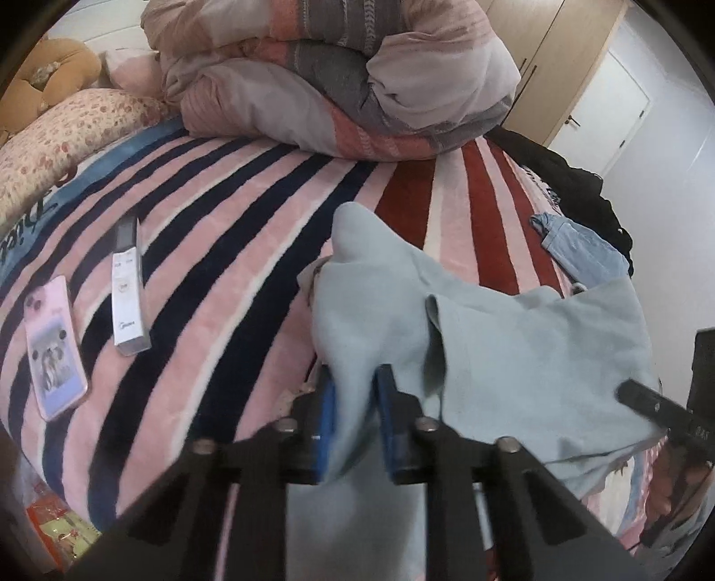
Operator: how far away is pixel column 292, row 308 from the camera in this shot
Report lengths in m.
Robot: 0.228 m
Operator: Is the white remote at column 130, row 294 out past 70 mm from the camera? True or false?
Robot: true
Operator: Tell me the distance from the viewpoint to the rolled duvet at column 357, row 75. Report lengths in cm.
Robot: 29.1 cm
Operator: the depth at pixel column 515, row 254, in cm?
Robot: 40.2 cm
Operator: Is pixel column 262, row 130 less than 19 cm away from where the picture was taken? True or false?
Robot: false
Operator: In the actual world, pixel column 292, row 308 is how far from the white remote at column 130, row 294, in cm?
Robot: 14.4 cm
